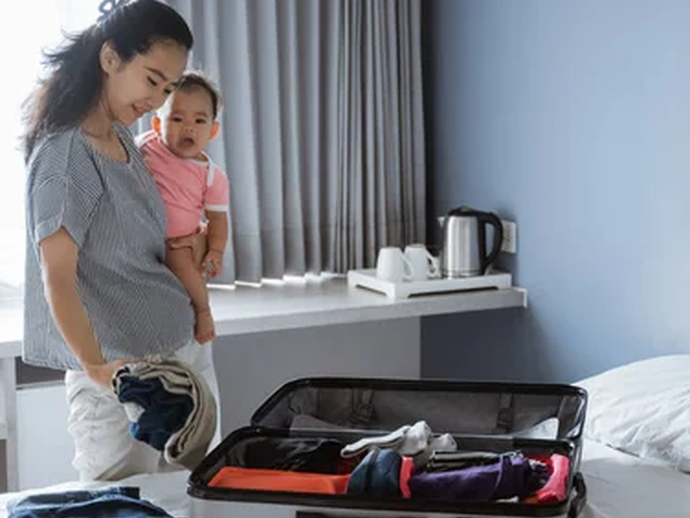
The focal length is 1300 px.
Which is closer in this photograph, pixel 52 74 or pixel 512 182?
pixel 52 74

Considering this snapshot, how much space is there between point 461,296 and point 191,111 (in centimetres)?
117

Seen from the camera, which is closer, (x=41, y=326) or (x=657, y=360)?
(x=41, y=326)

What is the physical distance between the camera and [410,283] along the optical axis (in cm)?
361

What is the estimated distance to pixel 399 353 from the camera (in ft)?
13.4

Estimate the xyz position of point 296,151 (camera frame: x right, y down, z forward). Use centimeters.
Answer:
(-14, -32, 387)

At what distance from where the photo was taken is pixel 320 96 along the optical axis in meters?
3.92

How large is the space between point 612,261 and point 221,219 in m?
1.09

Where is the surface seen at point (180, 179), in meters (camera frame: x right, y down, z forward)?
(-0.35, -0.17, 2.80)

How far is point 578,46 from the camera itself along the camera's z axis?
3422mm

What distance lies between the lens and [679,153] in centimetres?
311

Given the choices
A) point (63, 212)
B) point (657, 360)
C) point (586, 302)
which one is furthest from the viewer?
point (586, 302)

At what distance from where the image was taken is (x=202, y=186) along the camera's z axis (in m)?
2.85

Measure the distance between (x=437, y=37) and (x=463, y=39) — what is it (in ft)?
0.47

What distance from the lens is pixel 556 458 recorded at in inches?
84.6

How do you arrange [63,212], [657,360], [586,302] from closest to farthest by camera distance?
[63,212], [657,360], [586,302]

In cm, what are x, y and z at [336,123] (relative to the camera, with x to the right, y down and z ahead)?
(-2, -41, 393)

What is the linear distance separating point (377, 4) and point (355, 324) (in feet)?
3.16

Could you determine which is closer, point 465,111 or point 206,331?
point 206,331

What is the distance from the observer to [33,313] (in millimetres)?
2465

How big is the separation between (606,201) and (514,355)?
0.64 meters

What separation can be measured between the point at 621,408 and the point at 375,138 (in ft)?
5.00

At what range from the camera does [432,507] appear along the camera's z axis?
193 centimetres
